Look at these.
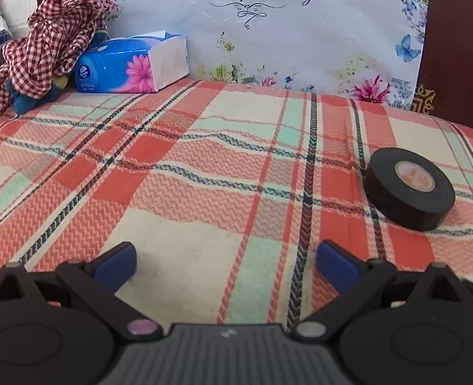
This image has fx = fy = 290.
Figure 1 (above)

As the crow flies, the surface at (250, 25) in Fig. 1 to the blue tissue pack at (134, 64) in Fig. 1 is 15.7cm.
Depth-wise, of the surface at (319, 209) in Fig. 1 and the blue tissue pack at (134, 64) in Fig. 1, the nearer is the surface at (319, 209) in Fig. 1.
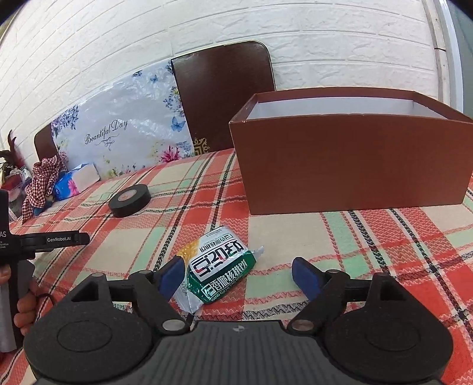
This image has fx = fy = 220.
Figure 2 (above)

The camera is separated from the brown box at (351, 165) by 17.9cm.
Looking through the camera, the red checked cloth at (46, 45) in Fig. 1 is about 25.4cm away.
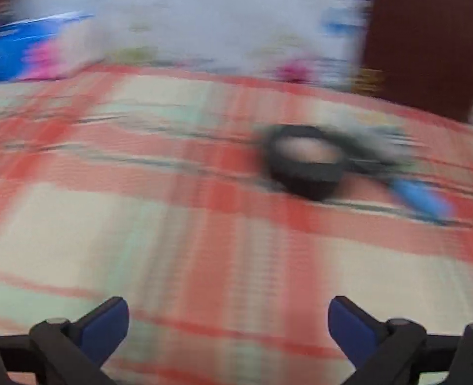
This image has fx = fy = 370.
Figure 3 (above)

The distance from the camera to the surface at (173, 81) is 38.8cm.
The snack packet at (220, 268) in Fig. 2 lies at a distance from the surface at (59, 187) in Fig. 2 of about 62.2cm.
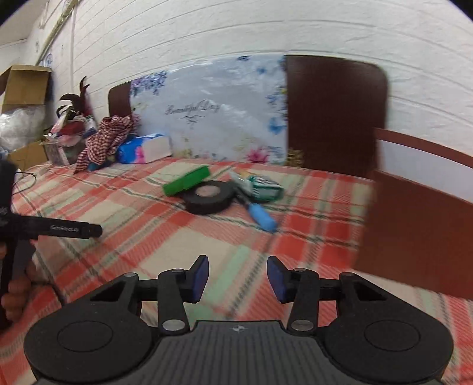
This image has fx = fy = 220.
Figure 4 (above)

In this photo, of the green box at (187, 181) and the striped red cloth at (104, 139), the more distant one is the striped red cloth.
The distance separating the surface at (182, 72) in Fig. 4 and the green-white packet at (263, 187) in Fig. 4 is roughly 39.8cm.
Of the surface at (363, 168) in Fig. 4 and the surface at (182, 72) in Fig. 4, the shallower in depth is the surface at (363, 168) in Fig. 4.
